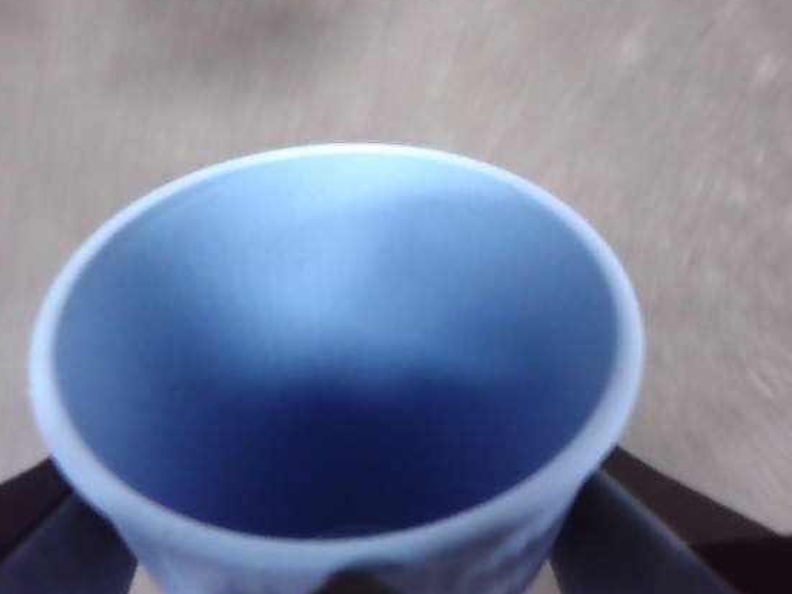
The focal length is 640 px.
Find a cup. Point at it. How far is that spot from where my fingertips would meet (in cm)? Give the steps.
Where the fingertips would meet: at (344, 410), depth: about 13.4 cm
Cup: at (328, 362), depth: about 13.6 cm
Forward = object depth - fingertip depth = 13.6 - 13.4 = 0.2 cm
Right of the fingertips: about -0.3 cm
Down from the fingertips: about -1.0 cm
Straight-line distance = sqrt(forward^2 + right^2 + down^2) = sqrt(0.2^2 + (-0.3)^2 + (-1.0)^2) = 1.1 cm
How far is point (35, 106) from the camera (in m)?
0.25
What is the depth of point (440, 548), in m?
0.06
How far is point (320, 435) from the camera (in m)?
0.15
